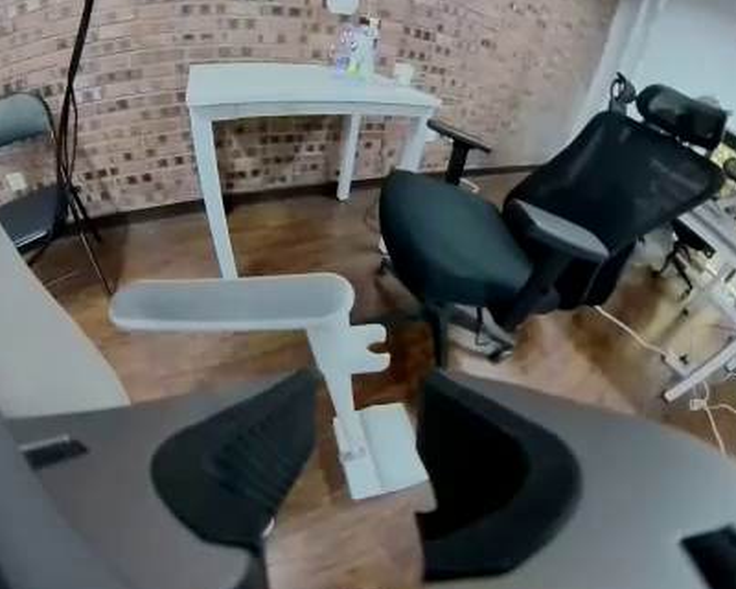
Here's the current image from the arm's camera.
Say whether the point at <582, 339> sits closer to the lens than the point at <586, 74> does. yes
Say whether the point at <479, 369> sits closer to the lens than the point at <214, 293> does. no
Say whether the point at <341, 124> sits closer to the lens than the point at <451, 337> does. no
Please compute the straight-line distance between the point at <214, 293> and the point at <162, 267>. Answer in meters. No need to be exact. approx 1.25 metres
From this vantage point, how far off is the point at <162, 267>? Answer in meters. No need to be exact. The point at <162, 267> sits about 1.05 metres away.
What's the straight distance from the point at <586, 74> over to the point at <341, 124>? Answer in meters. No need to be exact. My estimate is 2.71 metres.
